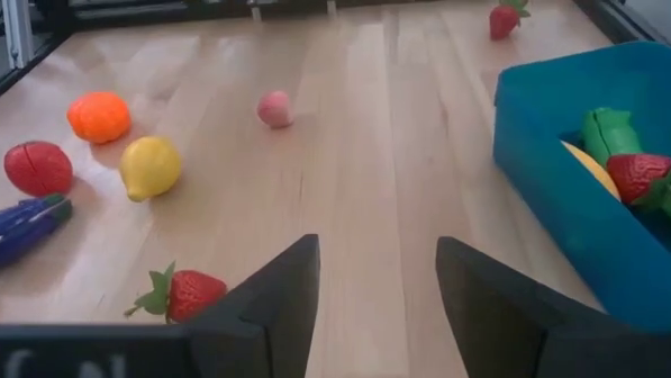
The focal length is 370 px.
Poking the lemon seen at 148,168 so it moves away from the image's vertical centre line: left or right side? Right.
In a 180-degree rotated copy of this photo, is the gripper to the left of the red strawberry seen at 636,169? No.
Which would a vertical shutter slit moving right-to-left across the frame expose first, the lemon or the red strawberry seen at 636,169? The red strawberry.
